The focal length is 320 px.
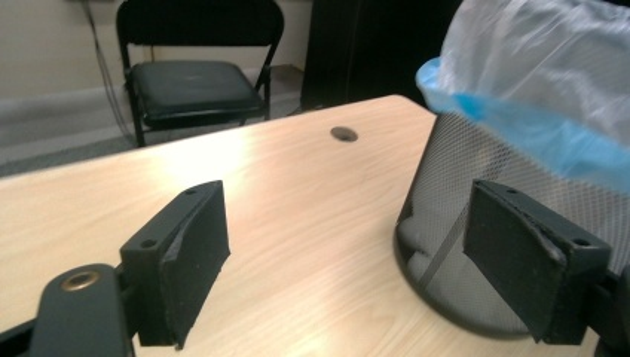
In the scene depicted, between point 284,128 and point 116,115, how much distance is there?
1340mm

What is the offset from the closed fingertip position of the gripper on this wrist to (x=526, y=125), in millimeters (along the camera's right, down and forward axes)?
(108, -37, 65)

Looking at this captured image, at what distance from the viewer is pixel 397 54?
5.254 feet

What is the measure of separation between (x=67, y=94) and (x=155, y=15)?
1.04 m

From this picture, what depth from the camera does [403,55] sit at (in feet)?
5.18

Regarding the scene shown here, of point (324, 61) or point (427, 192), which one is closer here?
point (427, 192)

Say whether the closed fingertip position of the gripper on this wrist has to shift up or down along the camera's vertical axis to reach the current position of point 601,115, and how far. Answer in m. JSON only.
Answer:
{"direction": "up", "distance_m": 0.038}

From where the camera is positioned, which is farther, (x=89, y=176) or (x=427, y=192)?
(x=89, y=176)

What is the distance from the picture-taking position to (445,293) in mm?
310

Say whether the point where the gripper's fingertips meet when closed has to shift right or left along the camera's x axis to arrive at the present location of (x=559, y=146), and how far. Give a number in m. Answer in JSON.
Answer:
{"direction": "right", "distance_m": 0.115}

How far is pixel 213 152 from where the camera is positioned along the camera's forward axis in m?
0.46

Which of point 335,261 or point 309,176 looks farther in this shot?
point 309,176

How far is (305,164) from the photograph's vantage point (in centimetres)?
47.9

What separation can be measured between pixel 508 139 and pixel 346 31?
5.116ft

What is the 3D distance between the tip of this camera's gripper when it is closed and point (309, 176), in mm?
347

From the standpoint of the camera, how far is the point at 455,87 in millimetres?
221

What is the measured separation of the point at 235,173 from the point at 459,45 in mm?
308

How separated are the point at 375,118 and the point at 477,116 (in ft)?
1.41

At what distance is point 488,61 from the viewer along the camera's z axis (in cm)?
19.9

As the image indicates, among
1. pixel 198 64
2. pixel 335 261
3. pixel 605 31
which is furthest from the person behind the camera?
pixel 198 64

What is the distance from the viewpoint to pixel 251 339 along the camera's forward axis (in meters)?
0.28

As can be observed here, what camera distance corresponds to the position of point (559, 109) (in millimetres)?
165

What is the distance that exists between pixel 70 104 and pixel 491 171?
1853 mm

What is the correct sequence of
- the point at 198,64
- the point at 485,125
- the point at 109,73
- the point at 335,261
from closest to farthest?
the point at 485,125 → the point at 335,261 → the point at 198,64 → the point at 109,73

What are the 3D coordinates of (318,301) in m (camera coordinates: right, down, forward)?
(0.003, 0.119, 0.314)

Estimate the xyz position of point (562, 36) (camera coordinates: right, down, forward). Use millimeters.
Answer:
(123, -71, 159)

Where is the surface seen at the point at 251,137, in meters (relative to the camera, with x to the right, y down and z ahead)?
(-0.100, -0.065, 0.508)
